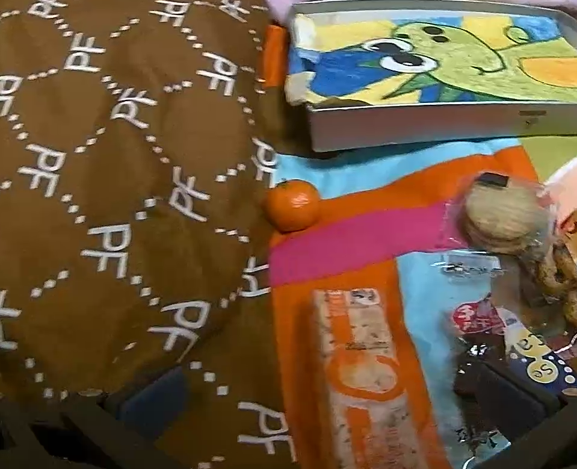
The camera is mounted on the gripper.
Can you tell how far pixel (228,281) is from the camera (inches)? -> About 9.2 in
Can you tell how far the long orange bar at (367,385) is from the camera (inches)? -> About 7.1 in
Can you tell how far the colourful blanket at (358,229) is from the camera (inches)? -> About 11.0 in
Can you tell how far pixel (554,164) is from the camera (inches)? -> About 11.8 in
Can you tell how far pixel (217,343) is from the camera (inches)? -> About 8.4 in
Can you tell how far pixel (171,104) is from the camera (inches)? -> About 11.4 in
